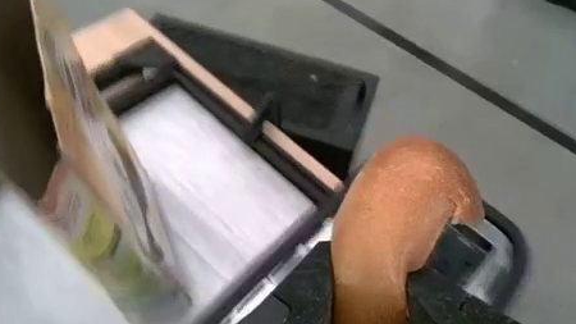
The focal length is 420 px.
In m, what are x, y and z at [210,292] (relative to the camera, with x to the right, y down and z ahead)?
(-0.079, 0.135, 0.424)

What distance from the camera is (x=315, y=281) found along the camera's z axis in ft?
0.26

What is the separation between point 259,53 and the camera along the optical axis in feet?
3.39

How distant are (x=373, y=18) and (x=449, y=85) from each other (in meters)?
0.55

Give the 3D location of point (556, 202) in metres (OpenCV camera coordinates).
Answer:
(0.961, 0.145, 1.398)

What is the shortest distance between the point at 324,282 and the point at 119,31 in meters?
0.66

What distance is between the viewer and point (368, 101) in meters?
0.95

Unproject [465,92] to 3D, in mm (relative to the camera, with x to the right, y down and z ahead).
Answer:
(764, -296, 1743)

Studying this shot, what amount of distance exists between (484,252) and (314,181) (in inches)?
10.46

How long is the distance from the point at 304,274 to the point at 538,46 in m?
2.31

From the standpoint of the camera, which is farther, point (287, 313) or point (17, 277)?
point (17, 277)

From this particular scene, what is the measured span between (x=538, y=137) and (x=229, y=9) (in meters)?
1.51

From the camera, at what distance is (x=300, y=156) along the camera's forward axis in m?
0.52

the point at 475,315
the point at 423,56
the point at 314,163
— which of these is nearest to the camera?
the point at 475,315

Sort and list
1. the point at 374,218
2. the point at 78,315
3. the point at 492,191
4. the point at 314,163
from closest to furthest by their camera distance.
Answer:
the point at 374,218 < the point at 78,315 < the point at 314,163 < the point at 492,191

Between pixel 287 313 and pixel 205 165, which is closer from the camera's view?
pixel 287 313

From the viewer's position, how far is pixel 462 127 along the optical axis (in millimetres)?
1623

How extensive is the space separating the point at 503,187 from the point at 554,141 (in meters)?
0.35

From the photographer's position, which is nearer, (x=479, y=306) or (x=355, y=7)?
(x=479, y=306)

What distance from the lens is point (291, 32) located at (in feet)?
6.52

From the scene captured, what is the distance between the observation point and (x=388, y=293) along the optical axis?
0.268 feet

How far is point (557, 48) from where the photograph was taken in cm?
195.5

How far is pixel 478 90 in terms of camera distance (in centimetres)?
176.2
